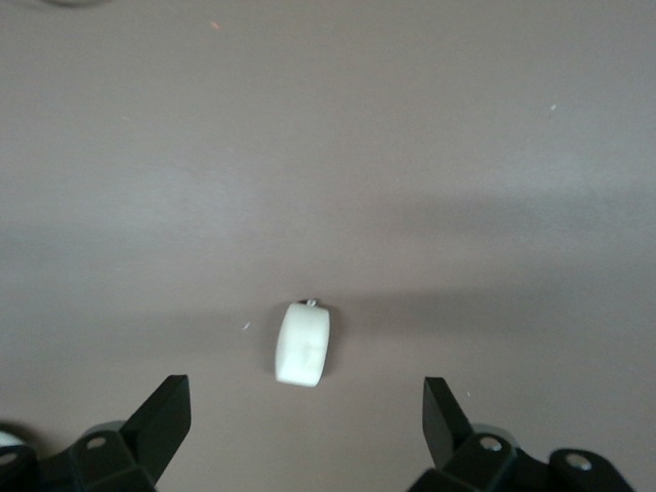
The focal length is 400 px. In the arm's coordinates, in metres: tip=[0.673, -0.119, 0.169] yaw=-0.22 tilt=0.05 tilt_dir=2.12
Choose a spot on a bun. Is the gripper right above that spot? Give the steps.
Bun: pixel (303, 346)
Going straight down, the gripper lands at: (324, 320)
Offset right in the image ≈ -0.015 m
Offset up in the image ≈ -0.018 m
Image right, in the arm's axes = (cos(yaw), sin(yaw)) = (cos(-0.22), sin(-0.22)) = (0.976, -0.218)
Image up, in the arm's axes = (-sin(yaw), cos(yaw)) = (0.218, 0.976)
Move = offset right * image right + offset up * image up = -0.015 * (0.976, -0.218) + (-0.018) * (0.218, 0.976) = (-0.019, -0.014) m
Goal = tip + move = (0.673, -0.119) + (-0.019, -0.014) = (0.654, -0.133) m
Distance to move = sqrt((-0.019)^2 + (-0.014)^2) = 0.024 m
Lined up (within 0.02 m)? 0.024 >= 0.02, so no
